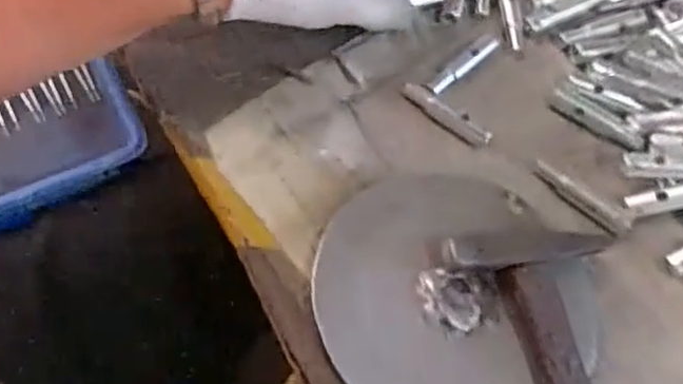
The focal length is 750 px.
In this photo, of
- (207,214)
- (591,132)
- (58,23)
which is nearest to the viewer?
(58,23)

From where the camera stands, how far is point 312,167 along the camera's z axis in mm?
398

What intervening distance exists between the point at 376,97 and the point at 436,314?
0.412 feet

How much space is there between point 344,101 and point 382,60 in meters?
0.03

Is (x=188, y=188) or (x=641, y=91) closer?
(x=641, y=91)

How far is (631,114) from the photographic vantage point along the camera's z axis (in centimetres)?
41.7

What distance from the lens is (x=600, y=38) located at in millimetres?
441

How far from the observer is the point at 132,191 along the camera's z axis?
567 millimetres

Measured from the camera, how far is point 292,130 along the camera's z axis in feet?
1.33

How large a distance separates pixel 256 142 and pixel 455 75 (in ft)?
0.39

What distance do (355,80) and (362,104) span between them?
0.048ft

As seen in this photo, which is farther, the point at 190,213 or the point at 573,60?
the point at 190,213

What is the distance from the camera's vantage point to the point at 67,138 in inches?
28.35

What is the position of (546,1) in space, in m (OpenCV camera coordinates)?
(0.118, -0.111, 0.453)

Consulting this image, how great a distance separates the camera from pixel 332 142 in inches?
16.06

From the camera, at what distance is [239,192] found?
1.271ft

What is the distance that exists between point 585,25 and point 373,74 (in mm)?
124

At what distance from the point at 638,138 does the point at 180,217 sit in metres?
0.32

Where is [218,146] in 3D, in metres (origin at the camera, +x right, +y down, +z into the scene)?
(-0.065, -0.024, 0.393)

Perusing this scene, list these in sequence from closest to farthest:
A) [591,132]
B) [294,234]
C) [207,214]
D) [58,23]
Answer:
[58,23], [294,234], [591,132], [207,214]

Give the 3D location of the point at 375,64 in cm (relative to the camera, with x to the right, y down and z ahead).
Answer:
(1.9, -7.1, 42.6)

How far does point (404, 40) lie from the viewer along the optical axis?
43.2 centimetres

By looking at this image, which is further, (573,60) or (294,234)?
(573,60)
